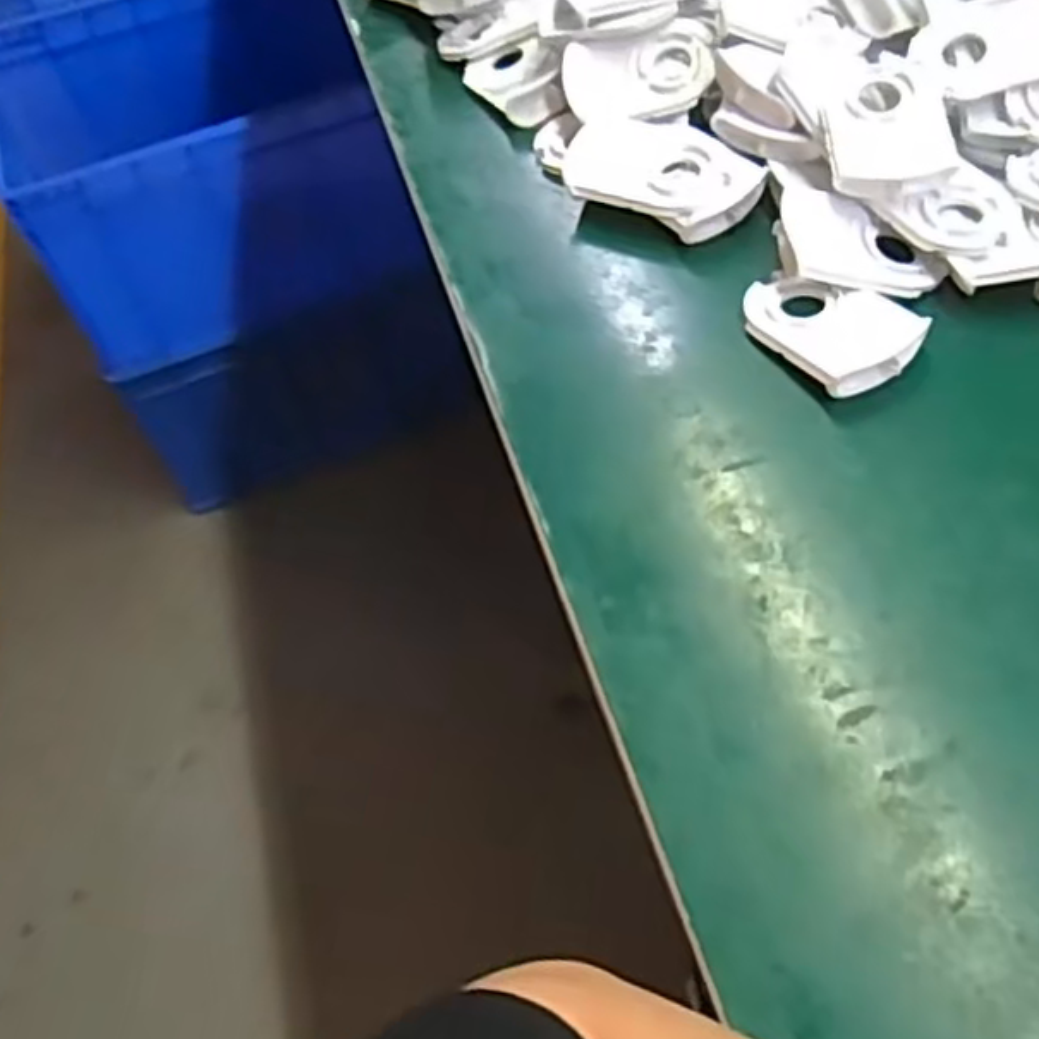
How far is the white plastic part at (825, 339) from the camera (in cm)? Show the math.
Edges: (749, 288), (904, 371)
Physical size: about 8.0 cm
Size in the image = sqrt((904 - 749)^2 + (371 - 288)^2) = 176 px
Focal length: about 1070 px
Depth = focal length * physical size / size in the image = 1070 * 8.0 / 176 = 48.6 cm
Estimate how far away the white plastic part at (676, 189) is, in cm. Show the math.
Edges: (573, 136), (751, 211)
Physical size: about 10.0 cm
Size in the image = sqrt((751 - 573)^2 + (211 - 136)^2) = 193 px
Depth = focal length * physical size / size in the image = 1070 * 10.0 / 193 = 55.4 cm
